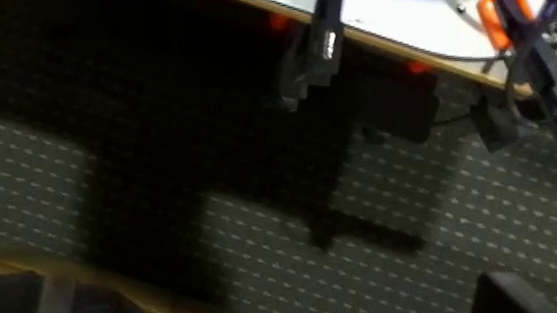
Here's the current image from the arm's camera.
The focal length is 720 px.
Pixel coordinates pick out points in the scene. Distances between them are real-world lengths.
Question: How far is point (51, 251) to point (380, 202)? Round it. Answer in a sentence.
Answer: The estimated distance from point (380, 202) to point (51, 251) is 0.6 m.

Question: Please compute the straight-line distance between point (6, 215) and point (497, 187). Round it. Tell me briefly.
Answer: Straight-line distance, point (6, 215) to point (497, 187): 0.8 m.

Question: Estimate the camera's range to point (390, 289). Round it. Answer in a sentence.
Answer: The distance between the lens and point (390, 289) is 1.3 m.

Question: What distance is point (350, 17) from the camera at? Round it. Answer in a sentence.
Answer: In this image, the depth of point (350, 17) is roughly 0.5 m.

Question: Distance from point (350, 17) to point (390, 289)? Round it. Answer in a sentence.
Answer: Measured point to point, point (390, 289) and point (350, 17) are 0.9 m apart.

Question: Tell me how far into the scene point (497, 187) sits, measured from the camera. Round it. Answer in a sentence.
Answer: The distance from the camera to point (497, 187) is 1.3 m.

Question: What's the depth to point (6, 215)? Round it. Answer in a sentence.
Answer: Judging by eye, point (6, 215) is 1.2 m from the camera.

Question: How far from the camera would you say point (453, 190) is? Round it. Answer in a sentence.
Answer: Point (453, 190) has a depth from the camera of 1.3 m.

